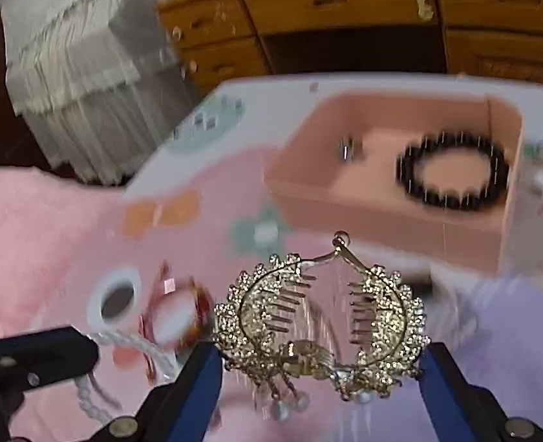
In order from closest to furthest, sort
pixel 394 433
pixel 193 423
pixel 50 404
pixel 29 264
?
pixel 193 423 < pixel 394 433 < pixel 50 404 < pixel 29 264

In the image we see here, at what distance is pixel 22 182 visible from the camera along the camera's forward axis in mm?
1060

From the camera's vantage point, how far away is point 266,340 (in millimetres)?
128

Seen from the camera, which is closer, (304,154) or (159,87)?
(304,154)

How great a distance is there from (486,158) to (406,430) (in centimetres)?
21.5

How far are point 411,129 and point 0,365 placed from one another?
1.100ft

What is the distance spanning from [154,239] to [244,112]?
0.643 feet

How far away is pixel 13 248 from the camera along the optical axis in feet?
2.60

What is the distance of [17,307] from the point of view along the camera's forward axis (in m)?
0.64

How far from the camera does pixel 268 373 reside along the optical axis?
0.12 meters

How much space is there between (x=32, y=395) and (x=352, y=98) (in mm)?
409

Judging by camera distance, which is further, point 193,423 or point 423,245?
point 423,245

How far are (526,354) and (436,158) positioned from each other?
176mm

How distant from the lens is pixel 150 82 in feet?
4.16

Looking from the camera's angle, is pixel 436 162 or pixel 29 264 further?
pixel 29 264

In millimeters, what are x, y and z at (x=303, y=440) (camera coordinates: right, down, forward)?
(15, 123, 199)

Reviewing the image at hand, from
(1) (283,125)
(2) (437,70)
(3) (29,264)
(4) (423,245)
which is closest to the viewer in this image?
(4) (423,245)

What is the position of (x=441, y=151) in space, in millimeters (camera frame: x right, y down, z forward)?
(139, -59, 302)

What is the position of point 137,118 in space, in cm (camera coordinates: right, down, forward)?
(-52.4, -39.7, 143.8)

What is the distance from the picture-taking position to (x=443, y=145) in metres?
0.30

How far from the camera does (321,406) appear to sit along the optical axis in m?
0.21

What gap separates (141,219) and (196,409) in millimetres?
341

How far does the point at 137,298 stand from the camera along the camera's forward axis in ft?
1.08
